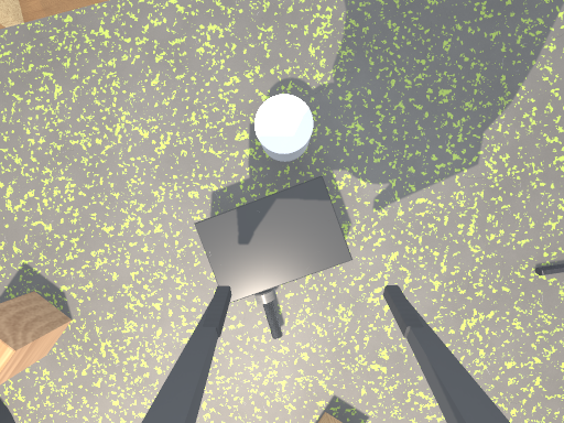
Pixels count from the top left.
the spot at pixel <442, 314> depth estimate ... 16.7 centimeters
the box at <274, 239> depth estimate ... 13.9 centimeters
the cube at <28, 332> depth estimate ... 15.3 centimeters
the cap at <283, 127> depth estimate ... 13.7 centimeters
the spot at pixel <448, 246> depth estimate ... 16.4 centimeters
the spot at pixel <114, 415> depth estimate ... 18.0 centimeters
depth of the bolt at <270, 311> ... 16.1 centimeters
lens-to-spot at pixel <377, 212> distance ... 16.5 centimeters
